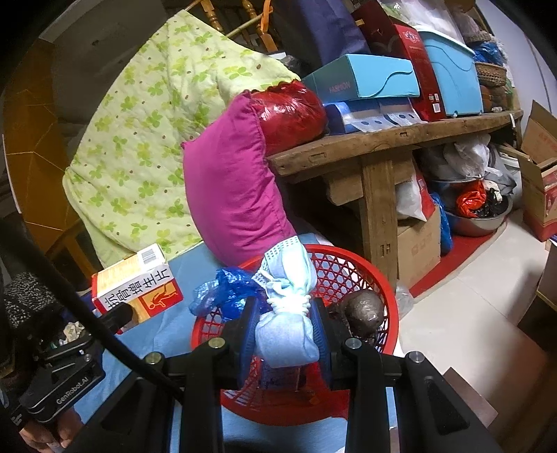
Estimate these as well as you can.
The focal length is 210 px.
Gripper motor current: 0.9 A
The basket located at (352, 264) to the wooden bench located at (383, 146), how far? [centimetres] Reply in plain English.
Answer:
The real-world distance between the basket located at (352, 264) and the wooden bench located at (383, 146) is approximately 29.4 cm.
Does the gap between the lens and the basket located at (352, 264) exceed 20 cm?
Answer:
yes
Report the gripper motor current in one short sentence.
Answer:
The gripper motor current is 0.9 A.
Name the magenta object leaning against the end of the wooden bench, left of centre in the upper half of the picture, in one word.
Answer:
Pillow
Measured from the camera, is the blue plastic bag located at (226, 289) farther than the wooden bench located at (383, 146)?
Answer:
no
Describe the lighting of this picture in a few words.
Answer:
Bright on the right, dimmer on the left
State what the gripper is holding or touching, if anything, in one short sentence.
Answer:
The gripper is holding a bunched-up light-blue and white cloth.
